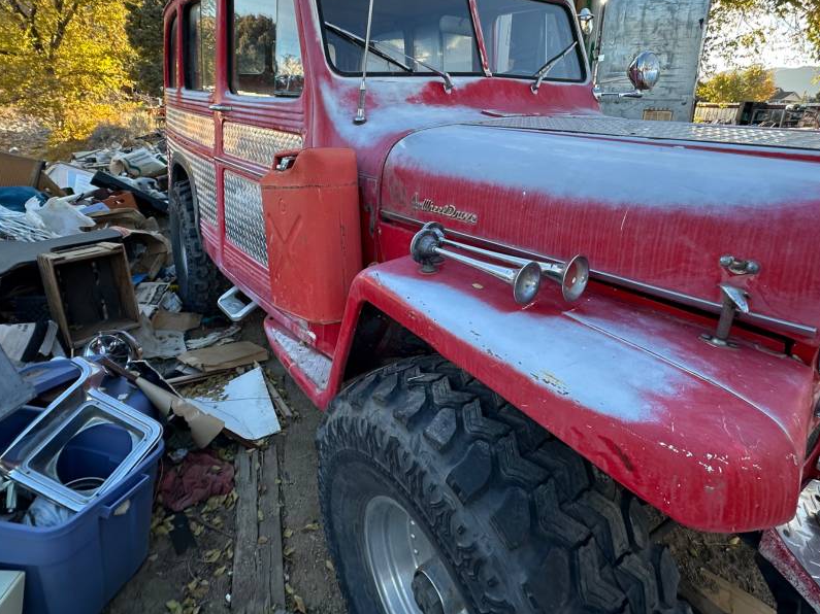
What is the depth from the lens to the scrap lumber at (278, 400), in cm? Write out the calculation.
Edges: (265, 377), (293, 418)
Actual span across the line of sight ~ 30.8 cm
Span in pixels = sqrt((293 - 265)**2 + (418 - 377)**2) = 50 px
Focal length ~ 510 px
Distance = focal length * actual span / span in pixels = 510 * 30.8 / 50 = 314.2 cm
